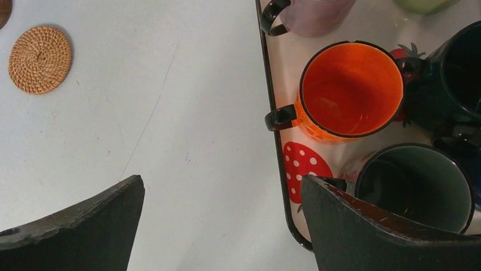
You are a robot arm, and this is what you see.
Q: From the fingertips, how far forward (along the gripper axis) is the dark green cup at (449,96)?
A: approx. 10.0 centimeters
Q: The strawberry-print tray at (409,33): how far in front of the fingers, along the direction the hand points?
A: approx. 22.5 centimeters
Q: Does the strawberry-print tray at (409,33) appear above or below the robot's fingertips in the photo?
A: above
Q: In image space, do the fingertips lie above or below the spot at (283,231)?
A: above
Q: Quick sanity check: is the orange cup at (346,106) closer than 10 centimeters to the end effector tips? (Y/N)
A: N
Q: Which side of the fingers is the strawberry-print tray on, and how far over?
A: right 21.8 centimeters
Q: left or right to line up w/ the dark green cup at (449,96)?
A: right
